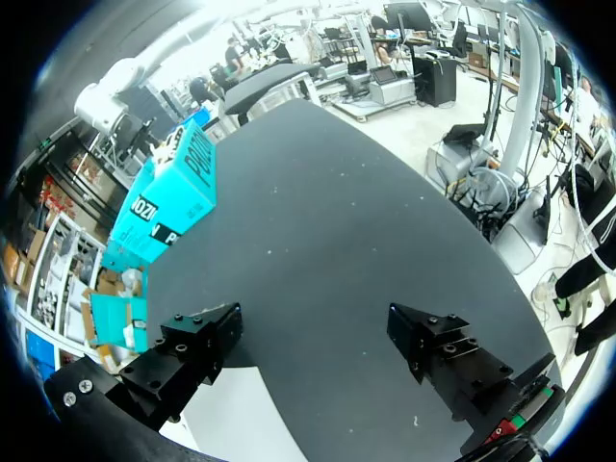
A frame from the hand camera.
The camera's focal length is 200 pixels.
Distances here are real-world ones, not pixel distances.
### Distance, pixel (215, 251) to pixel (327, 320)?
approx. 10.1 inches

### What's the distance to the shoebox seen at (174, 192) from the camera position?
approx. 14.1 inches

### Where along the depth axis is pixel (356, 290), counting from the camera?
approx. 9.6 inches

### Pixel (215, 251) and pixel (327, 320): which one is nearer to the camera?
pixel (327, 320)

### Could you estimate how far pixel (282, 399) is from the camera?
approx. 7.7 inches

